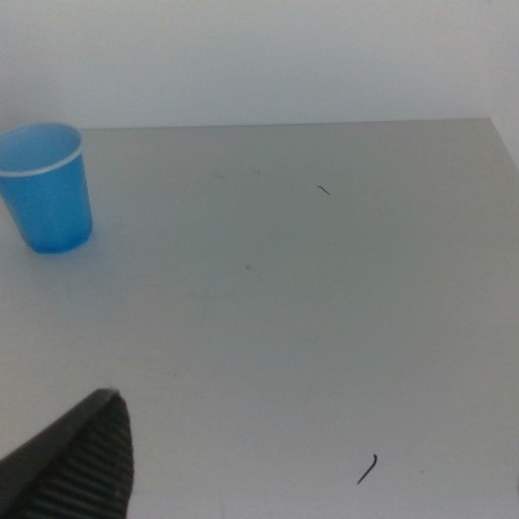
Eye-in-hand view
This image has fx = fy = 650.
Prompt: how far left or right do the fingers have to go to be in line with the cup
Report lengths in mm.
Response: 183 mm left, more or less.

Prompt: how far in front of the tool tip is the cup, along the approach
Report lengths in mm.
Response: It's 334 mm.

